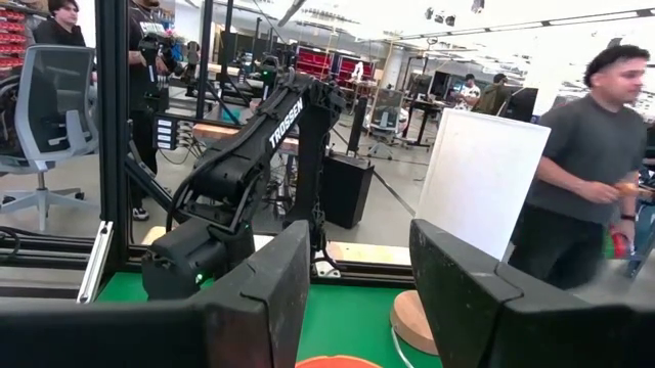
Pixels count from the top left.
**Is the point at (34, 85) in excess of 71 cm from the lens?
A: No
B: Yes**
B

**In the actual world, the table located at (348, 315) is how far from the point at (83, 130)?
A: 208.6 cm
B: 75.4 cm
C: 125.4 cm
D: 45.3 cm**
A

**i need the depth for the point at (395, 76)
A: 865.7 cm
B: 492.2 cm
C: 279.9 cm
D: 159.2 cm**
B

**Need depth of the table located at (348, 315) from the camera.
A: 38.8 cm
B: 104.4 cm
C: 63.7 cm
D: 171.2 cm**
C

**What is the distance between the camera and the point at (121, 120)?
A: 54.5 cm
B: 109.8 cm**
A

